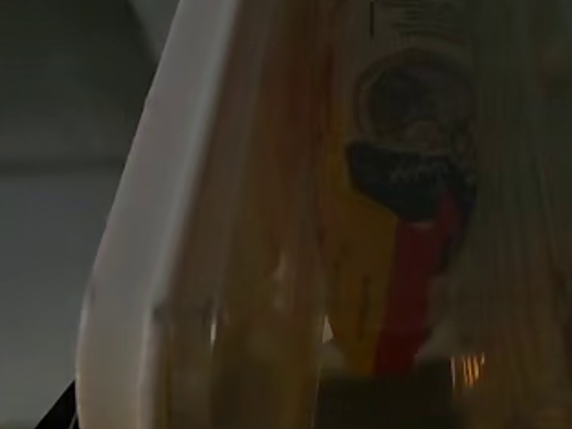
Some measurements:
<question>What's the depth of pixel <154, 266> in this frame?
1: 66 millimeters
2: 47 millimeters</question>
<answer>1</answer>
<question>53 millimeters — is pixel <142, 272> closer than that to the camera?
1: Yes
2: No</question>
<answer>2</answer>
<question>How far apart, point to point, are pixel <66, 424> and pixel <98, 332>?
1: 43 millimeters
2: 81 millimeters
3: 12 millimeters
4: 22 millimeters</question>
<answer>3</answer>
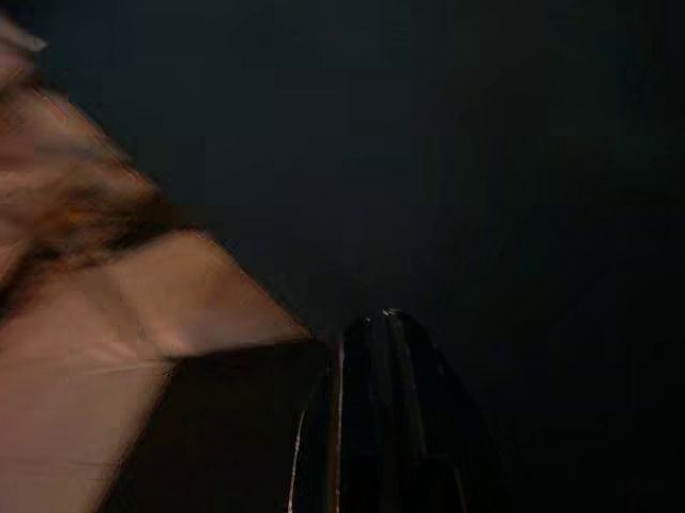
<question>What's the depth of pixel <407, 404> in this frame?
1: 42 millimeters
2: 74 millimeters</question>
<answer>2</answer>
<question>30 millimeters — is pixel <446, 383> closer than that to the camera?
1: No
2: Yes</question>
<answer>1</answer>
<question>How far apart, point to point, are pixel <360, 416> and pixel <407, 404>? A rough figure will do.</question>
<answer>9 millimeters</answer>
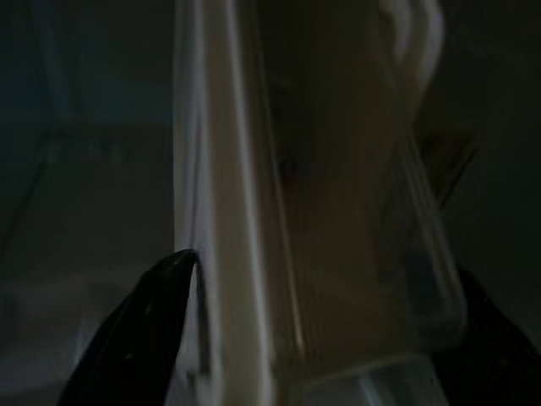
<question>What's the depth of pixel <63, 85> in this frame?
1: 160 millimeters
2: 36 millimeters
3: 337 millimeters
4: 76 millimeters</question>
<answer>3</answer>
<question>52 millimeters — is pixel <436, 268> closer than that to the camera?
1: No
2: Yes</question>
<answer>1</answer>
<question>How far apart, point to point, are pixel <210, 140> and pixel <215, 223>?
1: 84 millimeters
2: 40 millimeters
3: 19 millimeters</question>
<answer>3</answer>
